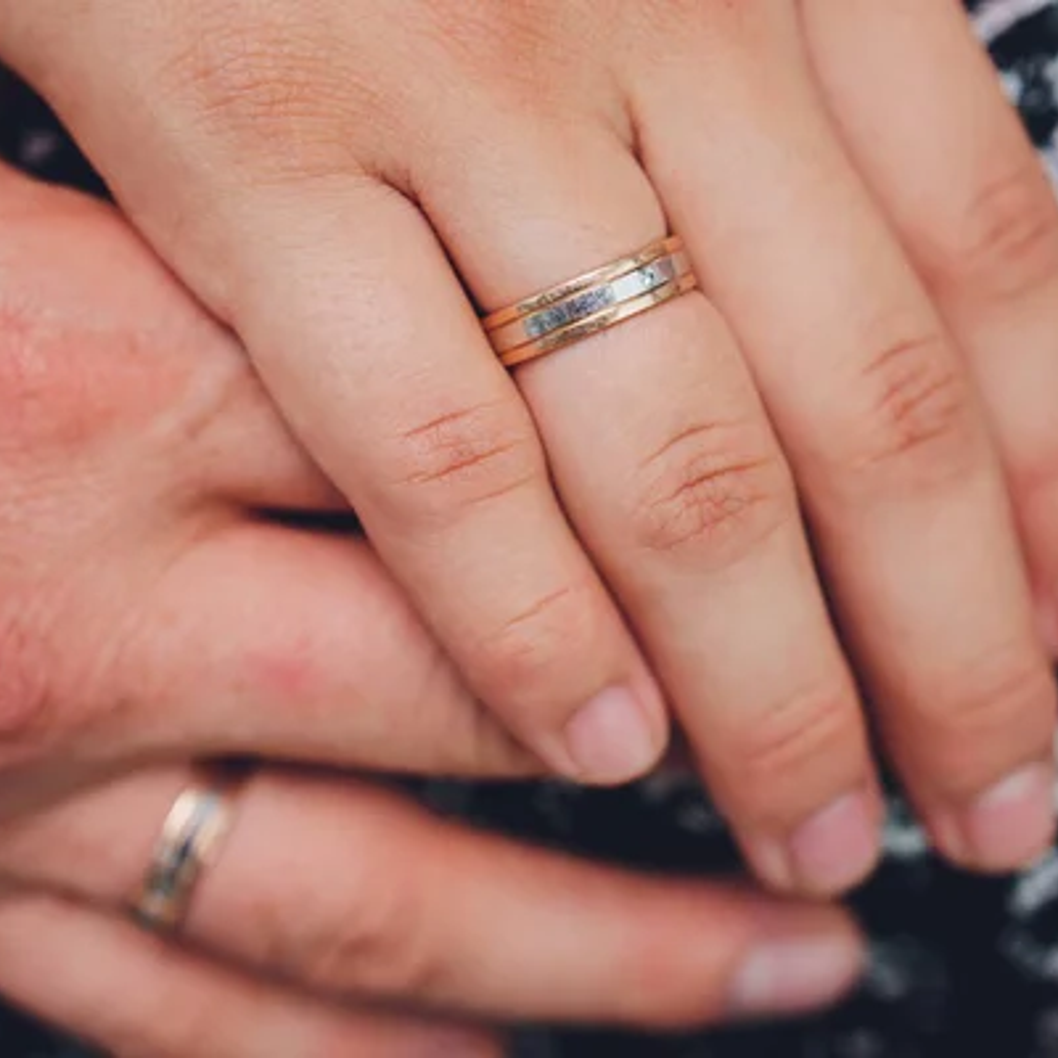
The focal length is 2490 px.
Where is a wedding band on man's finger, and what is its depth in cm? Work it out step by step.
Position in the image: (186, 850)
Edge pixels: (149, 929), (223, 773)
Span in the image = √((223 - 149)² + (929 - 773)²) = 173 px
Real span ≈ 1.7 cm
Depth = focal length · real span / span in the image = 2490 · 1.7 / 173 = 24.5 cm
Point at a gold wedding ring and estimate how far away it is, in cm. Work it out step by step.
Position in the image: (591, 302)
Edge pixels: (493, 345), (689, 260)
Span in the image = √((689 - 493)² + (345 - 260)²) = 214 px
Real span ≈ 1.9 cm
Depth = focal length · real span / span in the image = 2490 · 1.9 / 214 = 22.1 cm
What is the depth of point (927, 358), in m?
0.229
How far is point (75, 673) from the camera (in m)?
0.232
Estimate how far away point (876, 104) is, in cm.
23.1
